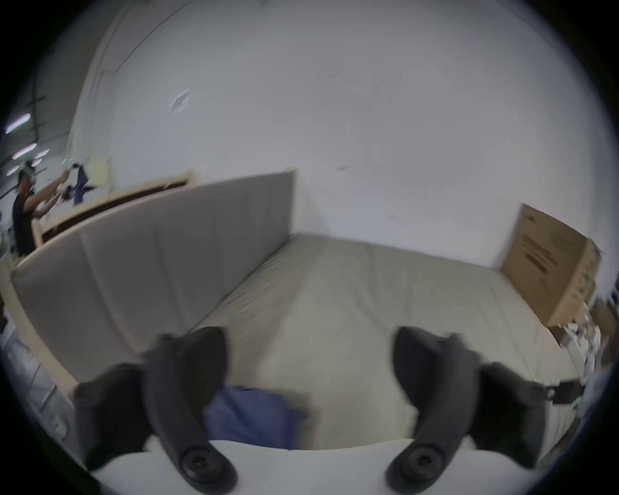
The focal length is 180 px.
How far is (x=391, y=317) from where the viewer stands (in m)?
0.520

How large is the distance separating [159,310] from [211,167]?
3.705 ft

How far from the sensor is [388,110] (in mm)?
718

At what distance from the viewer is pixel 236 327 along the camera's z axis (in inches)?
18.26

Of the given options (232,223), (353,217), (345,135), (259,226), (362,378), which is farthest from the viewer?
(353,217)

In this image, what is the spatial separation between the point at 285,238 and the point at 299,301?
48.0 centimetres

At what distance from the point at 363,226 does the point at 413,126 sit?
629 mm

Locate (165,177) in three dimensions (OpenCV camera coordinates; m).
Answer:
(-1.300, -0.641, 1.241)

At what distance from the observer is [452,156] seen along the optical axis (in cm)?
71.0

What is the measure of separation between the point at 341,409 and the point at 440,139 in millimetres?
1181

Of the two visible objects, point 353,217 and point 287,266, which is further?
point 353,217

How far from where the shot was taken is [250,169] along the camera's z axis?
1.039m

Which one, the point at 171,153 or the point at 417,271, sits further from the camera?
the point at 171,153

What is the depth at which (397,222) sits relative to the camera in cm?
94.6

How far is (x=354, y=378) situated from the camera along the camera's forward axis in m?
0.342

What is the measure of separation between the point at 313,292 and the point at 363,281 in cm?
21.1

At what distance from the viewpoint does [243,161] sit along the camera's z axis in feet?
3.375

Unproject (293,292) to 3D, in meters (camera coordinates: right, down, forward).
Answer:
(-0.056, 0.155, 0.626)

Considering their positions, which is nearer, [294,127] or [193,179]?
[294,127]

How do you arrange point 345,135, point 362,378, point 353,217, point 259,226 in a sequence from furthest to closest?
point 353,217, point 345,135, point 259,226, point 362,378

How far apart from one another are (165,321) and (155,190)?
3.335 ft

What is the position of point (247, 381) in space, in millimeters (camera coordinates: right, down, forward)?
(-138, 294, 321)

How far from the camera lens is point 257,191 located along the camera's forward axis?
0.631 metres
